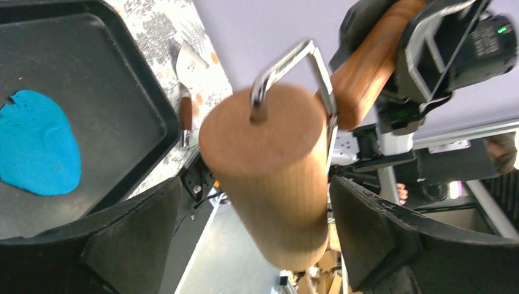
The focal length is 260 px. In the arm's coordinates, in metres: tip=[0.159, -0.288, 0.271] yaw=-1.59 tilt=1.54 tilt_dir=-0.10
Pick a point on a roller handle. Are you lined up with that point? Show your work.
Roller handle: at (359, 78)
Where the gripper would land, going straight down: (0, 239)
Error right in the image ≈ -0.011 m, after correcting for the viewing angle (in raw pixels, the point is right of the landing spot)
Error up in the image ≈ 0.044 m
Image right, in the arm's axes = (cos(yaw), sin(yaw)) = (cos(-1.59), sin(-1.59)) = (-0.019, -1.000)
Image up, in the arm's axes = (-sin(yaw), cos(yaw)) = (1.000, -0.019)
Move = error right · image right + error up · image up = -0.011 · (-0.019, -1.000) + 0.044 · (1.000, -0.019) = (0.044, 0.010) m
Goal = tip + move = (0.159, -0.288) + (0.044, 0.010) = (0.203, -0.278) m
Distance to move = √(0.044² + 0.010²) = 0.045 m
Lined up (within 0.02 m)? 0.045 ≥ 0.02, so no
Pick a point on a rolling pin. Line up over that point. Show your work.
Rolling pin: at (267, 136)
Where the gripper would land, going straight down: (0, 239)
Error right in the image ≈ -0.065 m, after correcting for the viewing angle (in raw pixels, the point is right of the landing spot)
Error up in the image ≈ -0.024 m, after correcting for the viewing angle (in raw pixels, the point is above the landing spot)
Image right, in the arm's axes = (cos(yaw), sin(yaw)) = (cos(-1.59), sin(-1.59)) = (-0.019, -1.000)
Image up, in the arm's axes = (-sin(yaw), cos(yaw)) = (1.000, -0.019)
Move = error right · image right + error up · image up = -0.065 · (-0.019, -1.000) + (-0.024) · (1.000, -0.019) = (-0.023, 0.065) m
Goal = tip + move = (0.159, -0.288) + (-0.023, 0.065) = (0.136, -0.223) m
Distance to move = √((-0.023)² + 0.065²) = 0.069 m
Already lined up (within 0.02 m)? 0.069 ≥ 0.02, so no
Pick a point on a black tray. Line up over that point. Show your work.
Black tray: at (71, 57)
Where the gripper would land, going straight down: (0, 239)
Error right in the image ≈ -0.035 m, after correcting for the viewing angle (in raw pixels, the point is right of the landing spot)
Error up in the image ≈ 0.221 m
Image right, in the arm's axes = (cos(yaw), sin(yaw)) = (cos(-1.59), sin(-1.59)) = (-0.019, -1.000)
Image up, in the arm's axes = (-sin(yaw), cos(yaw)) = (1.000, -0.019)
Move = error right · image right + error up · image up = -0.035 · (-0.019, -1.000) + 0.221 · (1.000, -0.019) = (0.222, 0.031) m
Goal = tip + move = (0.159, -0.288) + (0.222, 0.031) = (0.381, -0.257) m
Distance to move = √(0.222² + 0.031²) = 0.224 m
Already lined up (within 0.02 m)? 0.224 ≥ 0.02, so no
